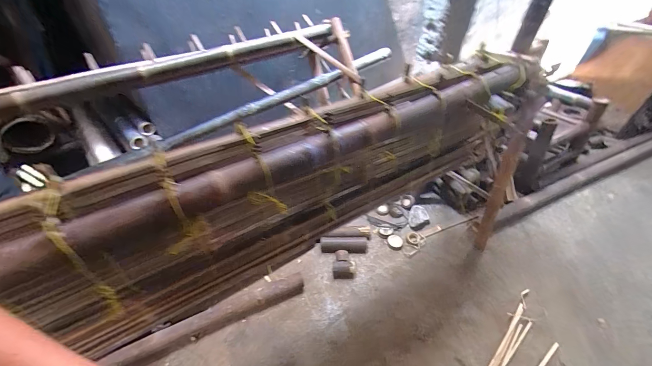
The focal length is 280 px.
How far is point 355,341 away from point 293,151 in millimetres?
984

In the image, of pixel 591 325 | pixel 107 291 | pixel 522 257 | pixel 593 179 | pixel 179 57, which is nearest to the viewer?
pixel 107 291

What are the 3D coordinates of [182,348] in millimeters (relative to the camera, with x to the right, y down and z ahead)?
(-599, 690, 1175)

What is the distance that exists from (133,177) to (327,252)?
3.570ft

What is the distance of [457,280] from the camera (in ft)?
4.610

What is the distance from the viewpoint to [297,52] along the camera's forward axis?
1.355 m

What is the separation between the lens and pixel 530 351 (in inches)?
45.72

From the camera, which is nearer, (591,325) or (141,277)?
(141,277)

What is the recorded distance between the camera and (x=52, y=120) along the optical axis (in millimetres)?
1522

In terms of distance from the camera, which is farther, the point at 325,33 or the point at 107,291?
the point at 325,33

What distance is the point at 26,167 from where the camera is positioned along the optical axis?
1.532 meters

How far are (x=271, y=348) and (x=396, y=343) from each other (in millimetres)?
538

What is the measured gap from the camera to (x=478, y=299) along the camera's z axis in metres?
1.330

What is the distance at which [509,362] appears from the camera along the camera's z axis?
113.3cm

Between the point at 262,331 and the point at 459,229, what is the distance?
1.182 meters

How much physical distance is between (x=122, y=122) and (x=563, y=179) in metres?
2.678

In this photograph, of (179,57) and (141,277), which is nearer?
(141,277)

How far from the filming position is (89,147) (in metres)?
1.482

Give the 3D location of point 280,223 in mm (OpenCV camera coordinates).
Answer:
(-144, 127, 881)

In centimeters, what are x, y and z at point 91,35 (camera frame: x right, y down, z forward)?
(-112.9, -71.0, 135.3)

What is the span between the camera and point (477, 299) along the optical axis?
132.8cm

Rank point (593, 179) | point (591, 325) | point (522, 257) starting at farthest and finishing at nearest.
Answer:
point (593, 179), point (522, 257), point (591, 325)

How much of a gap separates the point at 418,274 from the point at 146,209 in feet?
4.237
